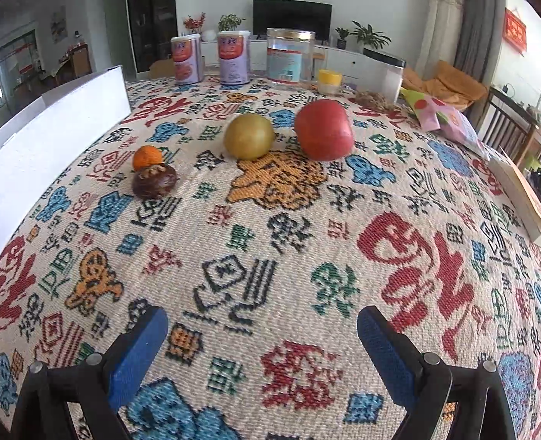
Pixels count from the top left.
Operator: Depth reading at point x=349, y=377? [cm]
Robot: 11.1 cm.
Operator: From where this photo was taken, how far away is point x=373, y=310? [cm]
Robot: 9.7 cm.
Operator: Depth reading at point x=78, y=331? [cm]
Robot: 11.4 cm.
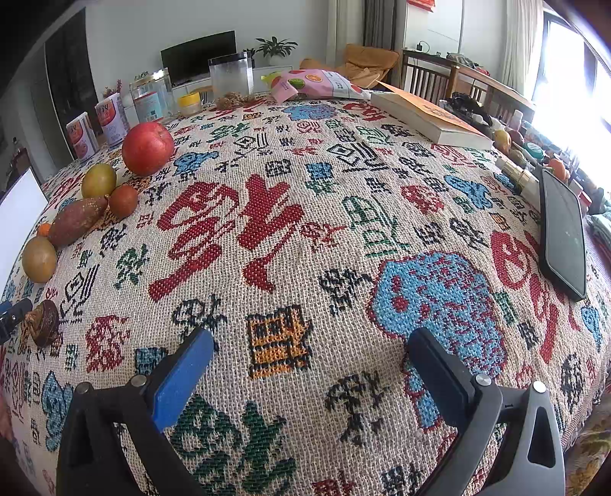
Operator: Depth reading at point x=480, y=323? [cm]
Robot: 11.2 cm.
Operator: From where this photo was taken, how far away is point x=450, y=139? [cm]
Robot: 25.6 cm.
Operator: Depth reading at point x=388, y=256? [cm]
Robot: 14.2 cm.
